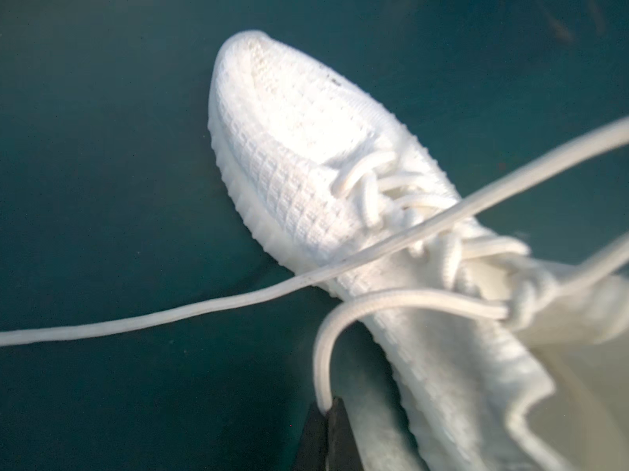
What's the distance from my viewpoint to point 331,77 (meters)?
around 0.126 m
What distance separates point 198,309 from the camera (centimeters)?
around 12.0 cm
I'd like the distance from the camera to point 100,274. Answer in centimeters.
around 12.2 cm
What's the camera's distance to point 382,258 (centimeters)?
around 8.8 cm
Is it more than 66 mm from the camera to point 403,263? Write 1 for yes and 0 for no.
1
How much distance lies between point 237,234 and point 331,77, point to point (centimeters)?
around 8.2 cm
